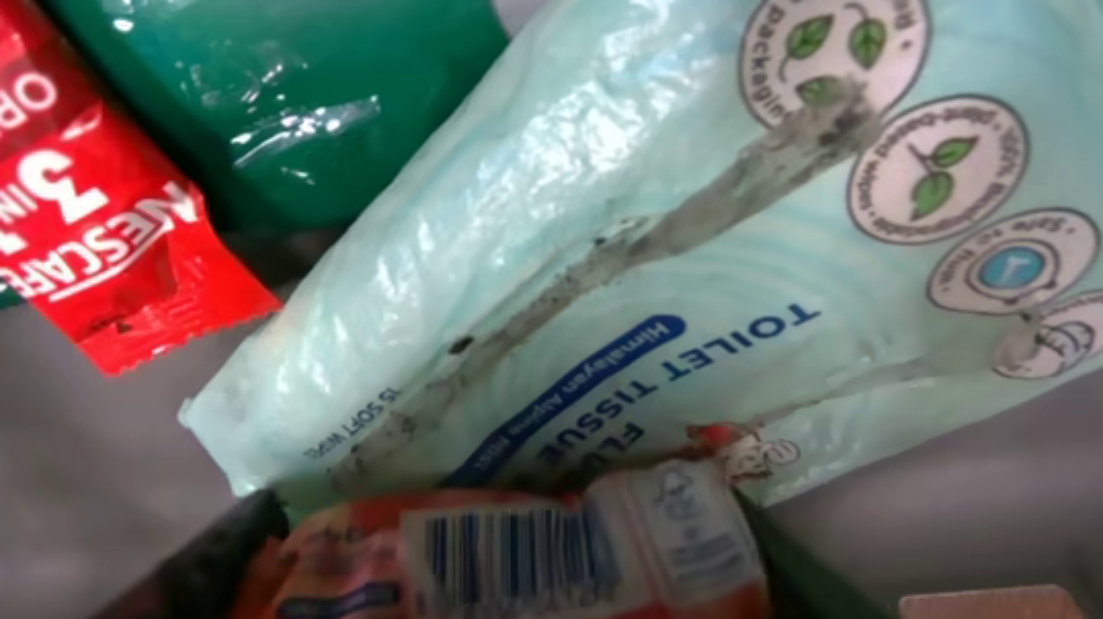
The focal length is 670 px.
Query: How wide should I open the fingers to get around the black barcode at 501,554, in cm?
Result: I'd put it at 1.2 centimetres.
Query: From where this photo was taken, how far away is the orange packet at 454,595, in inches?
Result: Somewhere near 2.7 inches.
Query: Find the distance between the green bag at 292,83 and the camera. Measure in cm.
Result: 7.9 centimetres or so.
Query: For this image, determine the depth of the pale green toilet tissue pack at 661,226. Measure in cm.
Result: I'd estimate 6.7 centimetres.
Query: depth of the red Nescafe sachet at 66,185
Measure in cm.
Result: About 8.0 centimetres from the camera.
